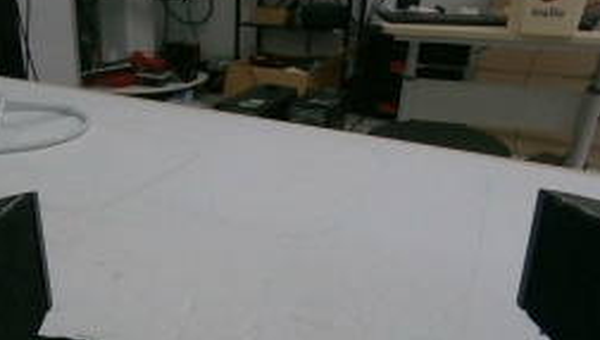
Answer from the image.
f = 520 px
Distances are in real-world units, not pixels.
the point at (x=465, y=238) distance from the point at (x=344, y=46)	2.91 m
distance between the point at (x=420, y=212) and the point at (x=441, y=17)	1.33 m
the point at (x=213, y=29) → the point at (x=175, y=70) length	0.38 m
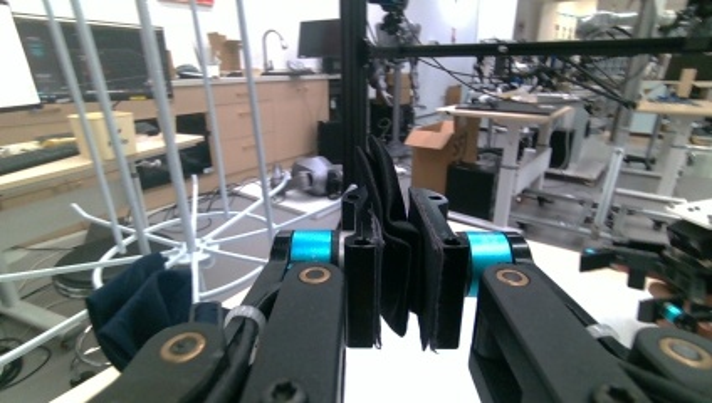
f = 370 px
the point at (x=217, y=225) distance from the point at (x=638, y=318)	2.18 m
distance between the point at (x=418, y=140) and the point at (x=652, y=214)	1.45 m
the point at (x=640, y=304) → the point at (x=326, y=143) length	3.02 m
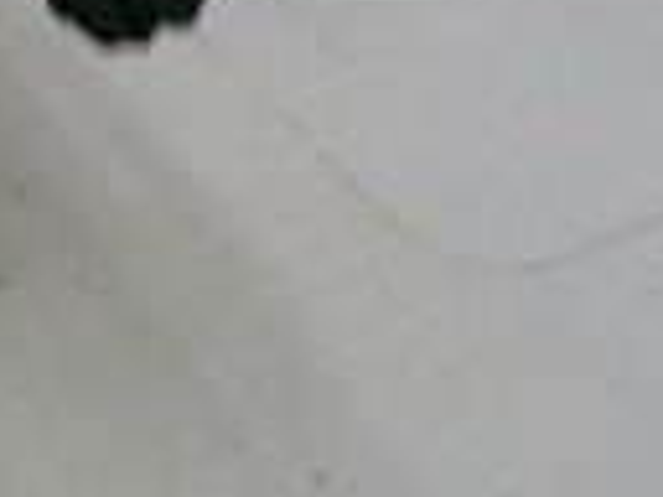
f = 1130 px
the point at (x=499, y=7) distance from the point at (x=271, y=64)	0.09 m
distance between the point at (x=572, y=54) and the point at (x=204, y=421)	0.19 m
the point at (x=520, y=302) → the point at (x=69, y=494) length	0.12 m
